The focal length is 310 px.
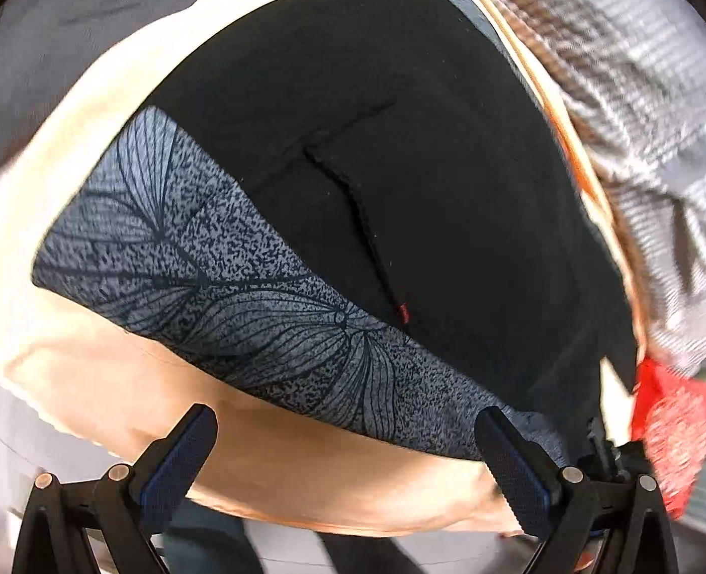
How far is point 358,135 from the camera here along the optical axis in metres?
0.137

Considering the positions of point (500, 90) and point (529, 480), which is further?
point (500, 90)

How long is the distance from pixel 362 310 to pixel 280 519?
15.4cm

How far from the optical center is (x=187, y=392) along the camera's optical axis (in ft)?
0.393

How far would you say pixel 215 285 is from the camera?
108 millimetres

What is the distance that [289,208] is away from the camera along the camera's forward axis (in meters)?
0.123

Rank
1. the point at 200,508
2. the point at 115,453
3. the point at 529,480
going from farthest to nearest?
the point at 200,508, the point at 115,453, the point at 529,480

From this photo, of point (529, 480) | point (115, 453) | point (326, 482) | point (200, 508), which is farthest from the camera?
point (200, 508)

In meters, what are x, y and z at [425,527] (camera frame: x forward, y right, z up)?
(0.224, 0.072, -0.227)

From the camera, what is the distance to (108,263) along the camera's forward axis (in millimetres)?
85

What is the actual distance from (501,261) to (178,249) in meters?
0.191

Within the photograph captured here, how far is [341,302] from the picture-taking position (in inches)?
5.47

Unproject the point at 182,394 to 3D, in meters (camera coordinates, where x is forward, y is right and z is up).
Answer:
(0.119, -0.077, -0.047)

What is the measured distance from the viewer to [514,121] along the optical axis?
0.744 ft

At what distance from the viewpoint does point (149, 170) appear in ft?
0.298

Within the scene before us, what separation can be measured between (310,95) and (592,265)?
41.7 cm

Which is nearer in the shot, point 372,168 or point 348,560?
point 372,168

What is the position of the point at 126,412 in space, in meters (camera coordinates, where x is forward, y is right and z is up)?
(0.111, -0.110, -0.058)

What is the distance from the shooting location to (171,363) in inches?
4.47

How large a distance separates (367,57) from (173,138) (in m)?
0.114

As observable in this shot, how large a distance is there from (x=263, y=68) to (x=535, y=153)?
260 millimetres

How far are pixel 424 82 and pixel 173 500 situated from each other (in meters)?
0.240

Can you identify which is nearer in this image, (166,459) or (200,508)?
(166,459)
